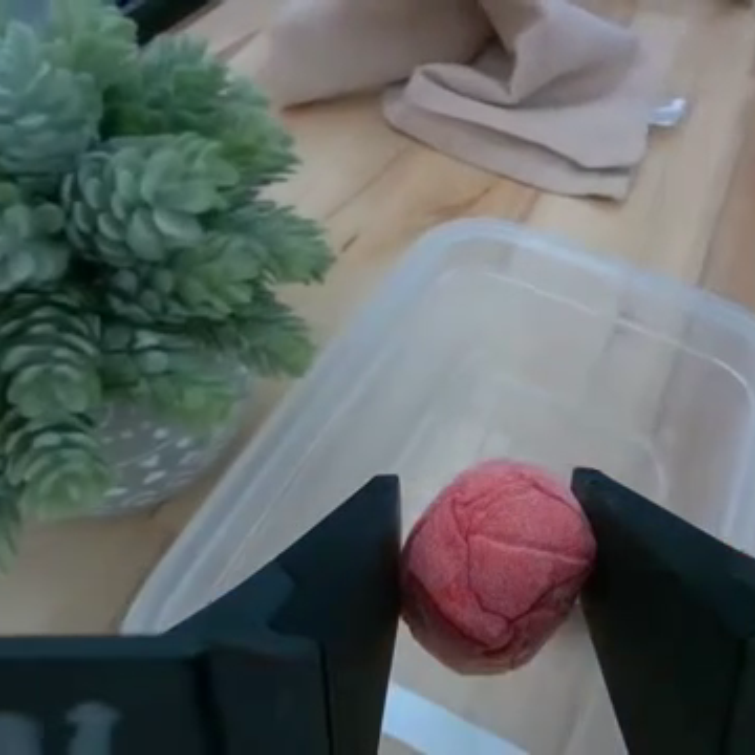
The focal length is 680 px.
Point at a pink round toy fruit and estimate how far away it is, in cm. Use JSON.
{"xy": [500, 548], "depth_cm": 8.5}
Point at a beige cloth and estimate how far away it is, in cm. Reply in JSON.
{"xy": [523, 97], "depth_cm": 32.1}
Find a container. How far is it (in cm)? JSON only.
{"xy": [527, 353], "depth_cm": 25.8}
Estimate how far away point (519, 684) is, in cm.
18.6
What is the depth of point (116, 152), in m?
0.126
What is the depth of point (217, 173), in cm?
14.1
